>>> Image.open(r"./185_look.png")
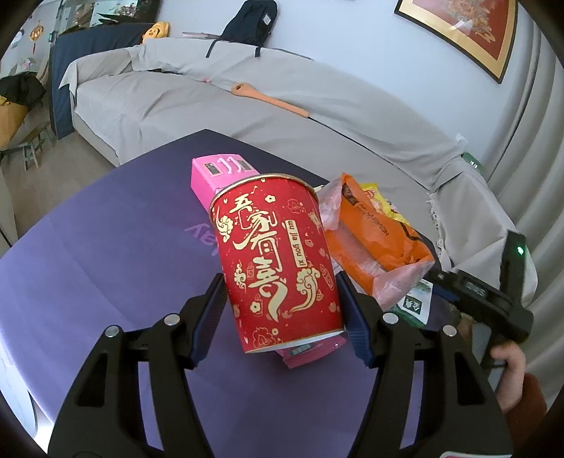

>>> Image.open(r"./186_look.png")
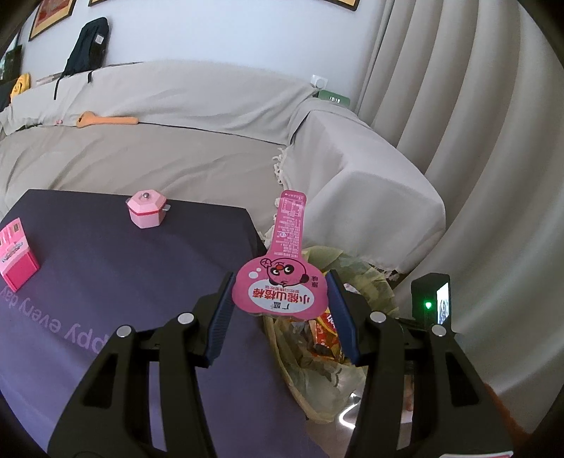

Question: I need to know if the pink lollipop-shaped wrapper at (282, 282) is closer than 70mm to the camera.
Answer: no

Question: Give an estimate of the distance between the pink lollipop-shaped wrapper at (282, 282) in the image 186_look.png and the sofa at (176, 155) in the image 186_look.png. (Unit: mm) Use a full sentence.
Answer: Measured point to point, the pink lollipop-shaped wrapper at (282, 282) in the image 186_look.png and the sofa at (176, 155) in the image 186_look.png are 586mm apart.

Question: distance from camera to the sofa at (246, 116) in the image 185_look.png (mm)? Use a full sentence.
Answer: The distance between the camera and the sofa at (246, 116) in the image 185_look.png comes out to 656mm.

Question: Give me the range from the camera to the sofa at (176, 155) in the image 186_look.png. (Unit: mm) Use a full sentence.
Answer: The sofa at (176, 155) in the image 186_look.png lies at roughly 558mm from the camera.

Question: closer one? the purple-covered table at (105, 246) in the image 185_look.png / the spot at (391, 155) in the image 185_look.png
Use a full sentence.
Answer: Comparing the purple-covered table at (105, 246) in the image 185_look.png with the spot at (391, 155) in the image 185_look.png, the nearer to the camera is the purple-covered table at (105, 246) in the image 185_look.png.

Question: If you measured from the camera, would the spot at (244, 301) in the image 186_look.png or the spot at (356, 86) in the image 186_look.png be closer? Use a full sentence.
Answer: Measured from the camera, the closer of the spot at (244, 301) in the image 186_look.png and the spot at (356, 86) in the image 186_look.png is the spot at (244, 301) in the image 186_look.png.

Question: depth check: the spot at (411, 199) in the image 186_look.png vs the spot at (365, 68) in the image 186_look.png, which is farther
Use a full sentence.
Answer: Given the spot at (411, 199) in the image 186_look.png and the spot at (365, 68) in the image 186_look.png, the farther one from the lens is the spot at (365, 68) in the image 186_look.png.

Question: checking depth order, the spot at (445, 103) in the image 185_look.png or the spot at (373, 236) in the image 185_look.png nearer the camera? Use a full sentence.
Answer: Comparing the spot at (445, 103) in the image 185_look.png and the spot at (373, 236) in the image 185_look.png, the smaller distance from the camera belongs to the spot at (373, 236) in the image 185_look.png.

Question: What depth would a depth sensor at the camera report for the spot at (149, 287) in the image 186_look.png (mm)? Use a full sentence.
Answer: Measured from the camera, the spot at (149, 287) in the image 186_look.png is 227mm away.

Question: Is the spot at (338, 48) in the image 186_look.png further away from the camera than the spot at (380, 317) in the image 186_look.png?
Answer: yes

